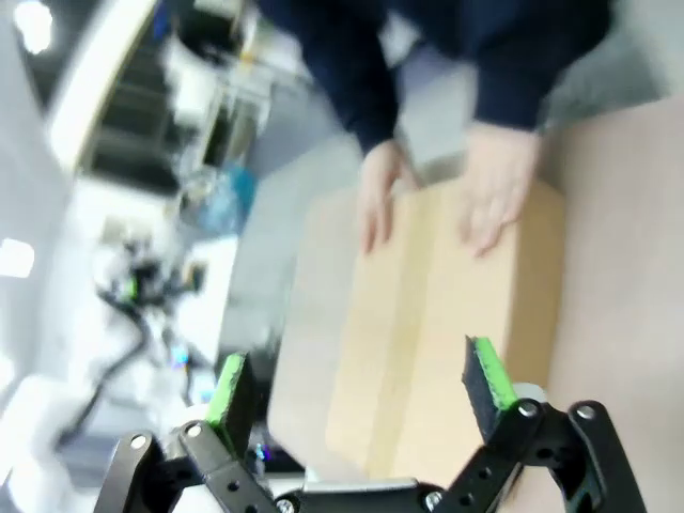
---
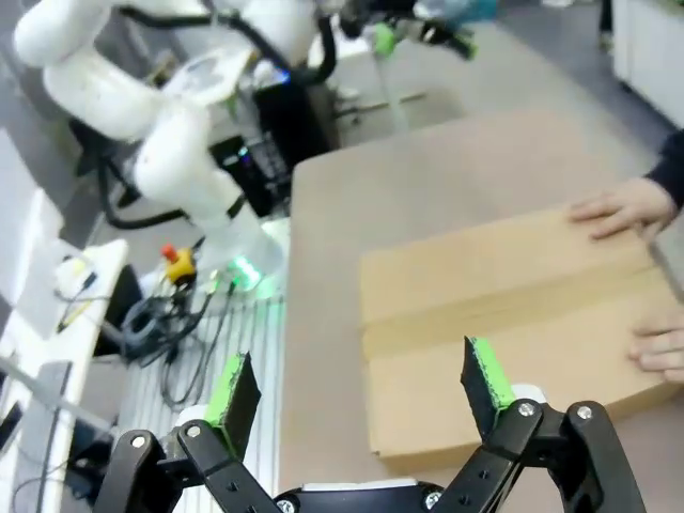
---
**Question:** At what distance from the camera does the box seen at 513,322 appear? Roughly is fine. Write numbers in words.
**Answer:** Fourteen inches

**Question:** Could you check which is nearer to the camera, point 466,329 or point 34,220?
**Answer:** Point 466,329

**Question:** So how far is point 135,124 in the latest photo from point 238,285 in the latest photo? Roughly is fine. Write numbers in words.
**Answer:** Sixteen inches

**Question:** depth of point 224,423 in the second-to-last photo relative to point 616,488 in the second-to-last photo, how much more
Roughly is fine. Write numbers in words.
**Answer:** Two inches

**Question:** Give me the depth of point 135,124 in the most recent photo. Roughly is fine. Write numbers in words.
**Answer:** Twenty-two inches

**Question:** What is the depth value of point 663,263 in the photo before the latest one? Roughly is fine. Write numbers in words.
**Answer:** Ten inches

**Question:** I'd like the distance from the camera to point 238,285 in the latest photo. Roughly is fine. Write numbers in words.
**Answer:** Thirty-two inches

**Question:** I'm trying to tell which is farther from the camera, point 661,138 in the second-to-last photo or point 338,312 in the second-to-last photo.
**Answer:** Point 338,312 in the second-to-last photo

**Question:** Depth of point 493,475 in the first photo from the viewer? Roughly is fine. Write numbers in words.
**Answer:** Three inches

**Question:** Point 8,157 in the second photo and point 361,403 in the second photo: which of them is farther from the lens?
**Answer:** Point 8,157 in the second photo

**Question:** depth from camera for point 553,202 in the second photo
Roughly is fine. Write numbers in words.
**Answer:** Twenty-one inches

